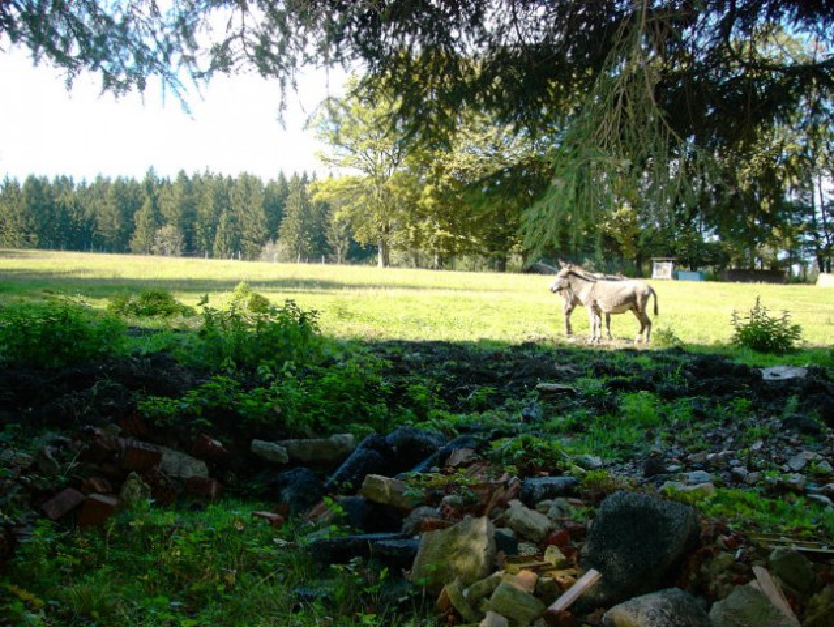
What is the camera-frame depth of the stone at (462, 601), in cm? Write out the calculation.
Edge pixels: (449, 582), (476, 622)
Actual size parallel to the image plane ≈ 19.6 cm
Size in the image = √((476 - 449)² + (622 - 582)²) = 48 px
Focal length ≈ 660 px
Depth = focal length × actual size / size in the image = 660 × 19.6 / 48 = 269.5 cm
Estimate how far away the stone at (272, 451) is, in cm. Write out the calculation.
Edge pixels: (249, 448), (289, 456)
Actual size parallel to the image plane ≈ 29.2 cm
Size in the image = √((289 - 249)² + (456 - 448)²) = 41 px
Depth = focal length × actual size / size in the image = 660 × 29.2 / 41 = 470.0 cm
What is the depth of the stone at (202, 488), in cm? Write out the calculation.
Edge pixels: (185, 489), (220, 489)
Actual size parallel to the image plane ≈ 22.9 cm
Size in the image = 220 - 185 = 35 px
Depth = focal length × actual size / size in the image = 660 × 22.9 / 35 = 431.8 cm
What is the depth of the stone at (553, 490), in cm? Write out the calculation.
Edge pixels: (519, 492), (577, 487)
Actual size parallel to the image plane ≈ 33.2 cm
Size in the image = √((577 - 519)² + (492 - 487)²) = 58 px
Depth = focal length × actual size / size in the image = 660 × 33.2 / 58 = 377.8 cm
